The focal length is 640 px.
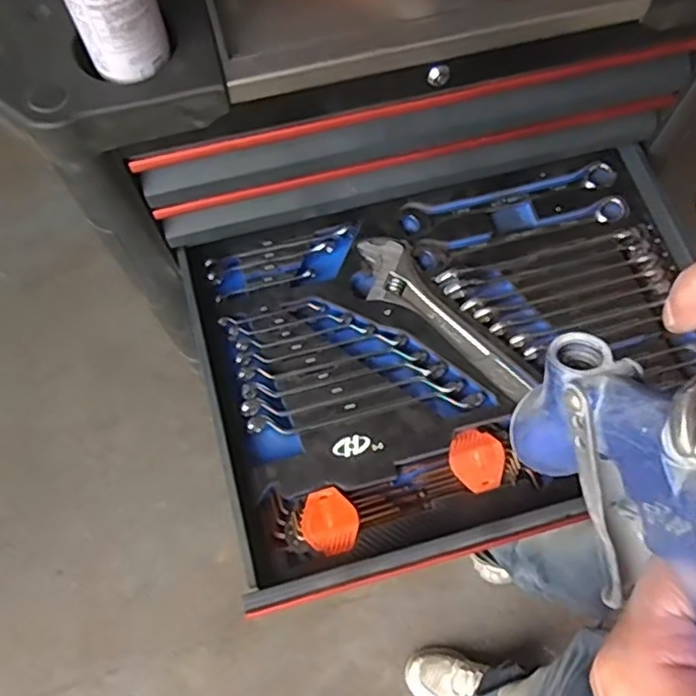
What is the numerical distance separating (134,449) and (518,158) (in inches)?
40.48

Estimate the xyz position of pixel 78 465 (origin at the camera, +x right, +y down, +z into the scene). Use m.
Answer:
(-0.583, 0.255, 1.384)

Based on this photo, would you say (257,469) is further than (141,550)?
No

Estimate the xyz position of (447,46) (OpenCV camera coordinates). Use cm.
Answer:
(8.4, -25.6, 54.3)

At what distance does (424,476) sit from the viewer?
677mm

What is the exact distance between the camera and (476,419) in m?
0.697

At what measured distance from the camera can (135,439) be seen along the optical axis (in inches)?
54.99

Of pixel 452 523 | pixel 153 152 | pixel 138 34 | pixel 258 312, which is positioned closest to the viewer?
pixel 138 34

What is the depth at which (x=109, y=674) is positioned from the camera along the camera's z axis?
49.86 inches

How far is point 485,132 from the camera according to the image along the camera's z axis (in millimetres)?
662

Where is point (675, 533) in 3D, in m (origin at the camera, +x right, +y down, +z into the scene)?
(0.099, 0.056, 0.192)

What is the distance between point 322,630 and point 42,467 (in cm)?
69.1

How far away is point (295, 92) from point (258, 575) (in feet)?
1.469

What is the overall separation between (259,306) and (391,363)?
16.6cm

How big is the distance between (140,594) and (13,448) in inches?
16.60

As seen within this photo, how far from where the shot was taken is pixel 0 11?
54.5 centimetres

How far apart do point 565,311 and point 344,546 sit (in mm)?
362

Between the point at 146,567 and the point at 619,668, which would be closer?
the point at 619,668

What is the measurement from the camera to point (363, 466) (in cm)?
67.8

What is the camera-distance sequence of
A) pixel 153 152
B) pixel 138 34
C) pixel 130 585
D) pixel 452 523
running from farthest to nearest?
pixel 130 585 > pixel 452 523 > pixel 153 152 > pixel 138 34

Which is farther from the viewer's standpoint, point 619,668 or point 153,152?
point 153,152

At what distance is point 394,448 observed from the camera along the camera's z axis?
68.5cm

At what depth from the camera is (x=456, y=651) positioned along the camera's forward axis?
1.243 m
